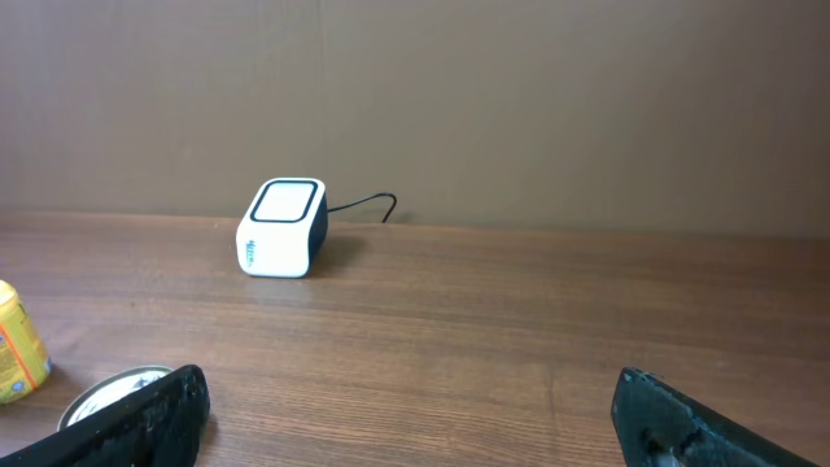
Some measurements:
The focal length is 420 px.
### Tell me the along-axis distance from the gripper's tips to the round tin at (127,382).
6 inches

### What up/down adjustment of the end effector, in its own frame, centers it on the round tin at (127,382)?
down by 6 inches

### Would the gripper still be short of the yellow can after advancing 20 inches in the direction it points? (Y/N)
N

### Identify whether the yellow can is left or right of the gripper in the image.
left

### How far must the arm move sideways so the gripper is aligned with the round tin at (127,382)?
left by 8 inches

